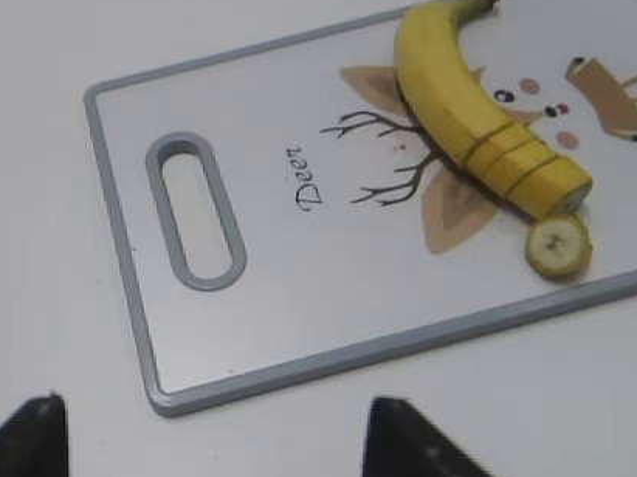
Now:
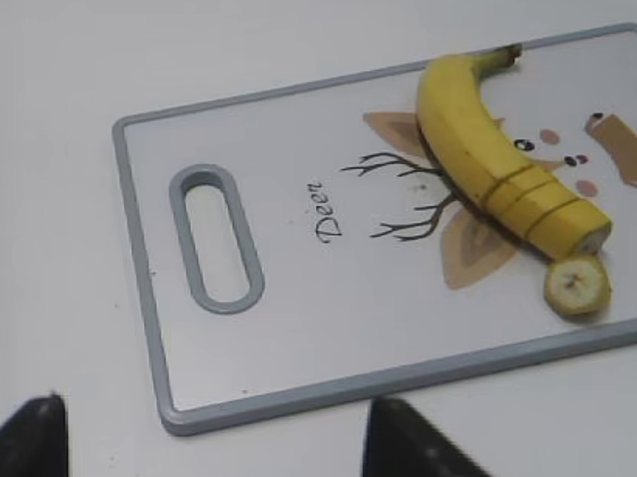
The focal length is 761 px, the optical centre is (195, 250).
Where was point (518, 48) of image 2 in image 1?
out of view
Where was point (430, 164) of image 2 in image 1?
[409, 122]
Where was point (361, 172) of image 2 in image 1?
[340, 133]
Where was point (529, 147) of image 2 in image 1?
[509, 99]
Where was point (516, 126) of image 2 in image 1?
[495, 78]
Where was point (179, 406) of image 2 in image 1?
[166, 388]
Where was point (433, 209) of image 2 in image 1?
[413, 170]
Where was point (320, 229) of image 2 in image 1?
[300, 197]
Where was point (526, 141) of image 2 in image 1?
[506, 92]
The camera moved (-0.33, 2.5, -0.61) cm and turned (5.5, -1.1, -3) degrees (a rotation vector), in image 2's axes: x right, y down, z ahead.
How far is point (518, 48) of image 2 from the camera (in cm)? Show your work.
Same point in image 1: out of view, so can't triangulate
Depth ≈ 48.1 cm
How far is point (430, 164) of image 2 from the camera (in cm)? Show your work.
Same point in image 1: (409, 122)
Lens distortion: small
With the camera's turn undone = (409, 122) rotated by (-5.5, 1.1, 3) degrees = (427, 207)
Disparity in y = 207 − 164 = 43 px
Pixels from centre = 207 − 250 = -43 px
Depth = (focal length × move down − pixels from centre × move ahead) / disparity = (761 × 2.5 − (-43) × (-0.61)) / 43 = (1902.5 − 26.23) / 43 = 1876.27 / 43 = 43.6 cm
